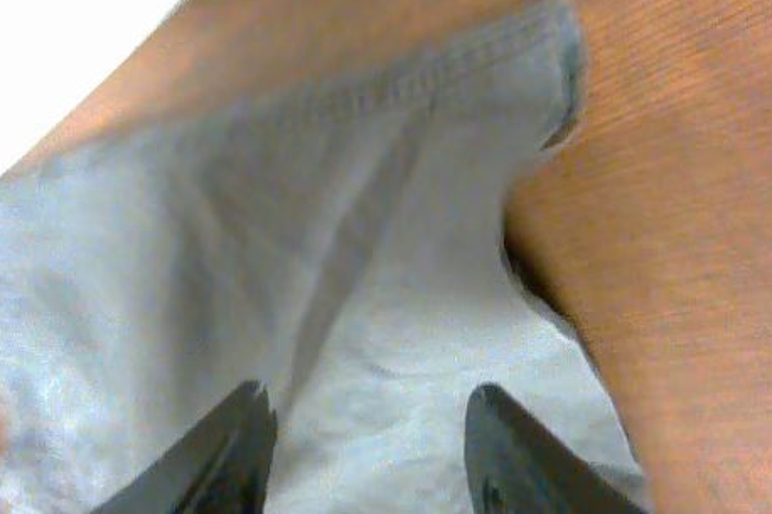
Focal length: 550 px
Q: Gripper aimed at the grey cloth at <341, 246>, within 20 mm?
A: No.
Q: Tool tip moves 300 mm along its heading. Still short of the grey cloth at <341, 246> afterwards?
A: No.
